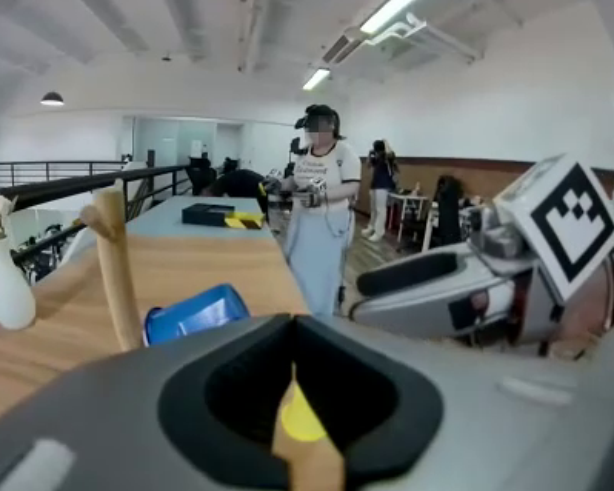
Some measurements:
Question: Where along the depth axis is the surface at (x=260, y=248), counting from the camera?
Answer: The depth is 98.8 cm.

Question: In this picture, how far from the camera is the surface at (x=273, y=156)?
Answer: 555.5 cm from the camera.

Question: From this vantage point, how far off is the surface at (x=194, y=214)?
Answer: Its depth is about 118.5 cm.

